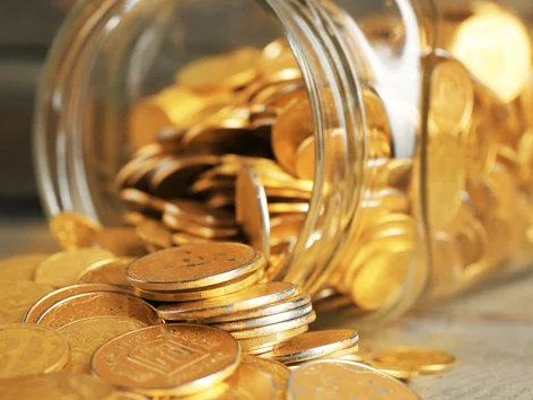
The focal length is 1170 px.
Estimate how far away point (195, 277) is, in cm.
19.2
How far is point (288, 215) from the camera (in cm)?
22.1
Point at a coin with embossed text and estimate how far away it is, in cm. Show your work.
Position in the image: (167, 359)
Opposite edges: (92, 365), (239, 354)
Size in the image = sqrt((239 - 92)^2 + (365 - 354)^2) = 147 px
True size: about 2.3 cm
Depth = focal length * true size / size in the image = 1170 * 2.3 / 147 = 18.3 cm
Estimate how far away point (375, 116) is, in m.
0.215
